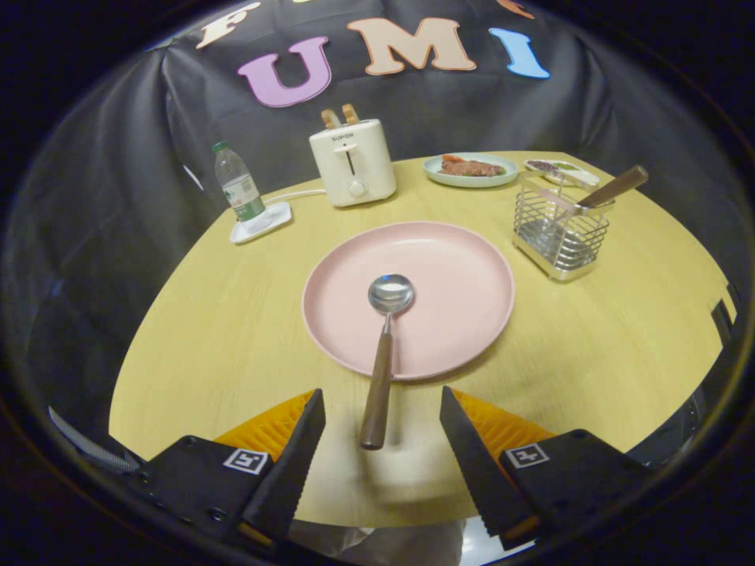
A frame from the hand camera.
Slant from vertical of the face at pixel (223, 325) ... 90 degrees
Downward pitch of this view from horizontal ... 45 degrees
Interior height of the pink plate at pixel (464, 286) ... 2.4 cm
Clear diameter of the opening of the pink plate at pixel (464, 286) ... 20.3 cm
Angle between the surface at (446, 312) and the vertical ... 88 degrees
